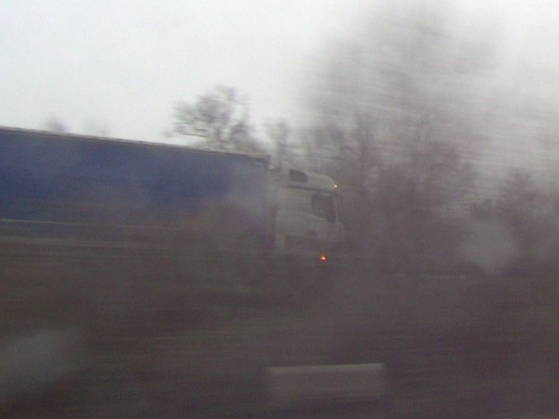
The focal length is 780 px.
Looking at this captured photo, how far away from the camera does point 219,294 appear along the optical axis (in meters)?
13.7

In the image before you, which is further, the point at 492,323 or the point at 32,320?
the point at 492,323

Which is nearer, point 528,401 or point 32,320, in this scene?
point 32,320

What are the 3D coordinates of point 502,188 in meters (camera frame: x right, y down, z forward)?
(3.67, -0.36, 12.57)

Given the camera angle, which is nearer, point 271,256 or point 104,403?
point 104,403

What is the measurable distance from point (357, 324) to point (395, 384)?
1002 mm

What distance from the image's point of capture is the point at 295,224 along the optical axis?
44.8ft

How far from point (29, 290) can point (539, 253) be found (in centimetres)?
808

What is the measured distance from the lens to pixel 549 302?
1149 cm

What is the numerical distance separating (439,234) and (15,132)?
15.6 m

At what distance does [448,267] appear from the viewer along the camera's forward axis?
11.5m

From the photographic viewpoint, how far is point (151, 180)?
2487cm

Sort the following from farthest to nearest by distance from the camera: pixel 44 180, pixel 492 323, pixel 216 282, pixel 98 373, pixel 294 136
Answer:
1. pixel 44 180
2. pixel 294 136
3. pixel 216 282
4. pixel 492 323
5. pixel 98 373

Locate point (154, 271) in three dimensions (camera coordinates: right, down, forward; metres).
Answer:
(-1.74, 0.88, 11.76)

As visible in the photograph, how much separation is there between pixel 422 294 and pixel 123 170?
14.8m

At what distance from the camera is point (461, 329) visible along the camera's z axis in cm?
1128

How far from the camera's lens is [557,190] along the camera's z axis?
13.0 meters

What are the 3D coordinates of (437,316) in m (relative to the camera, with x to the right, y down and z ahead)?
(2.37, 1.53, 11.51)

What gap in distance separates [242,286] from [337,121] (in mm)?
5274

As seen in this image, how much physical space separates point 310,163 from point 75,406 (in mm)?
7656

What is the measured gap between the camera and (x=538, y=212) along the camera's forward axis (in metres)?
12.2

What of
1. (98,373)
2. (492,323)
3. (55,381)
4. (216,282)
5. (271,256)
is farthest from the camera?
(271,256)

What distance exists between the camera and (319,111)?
17.3 m
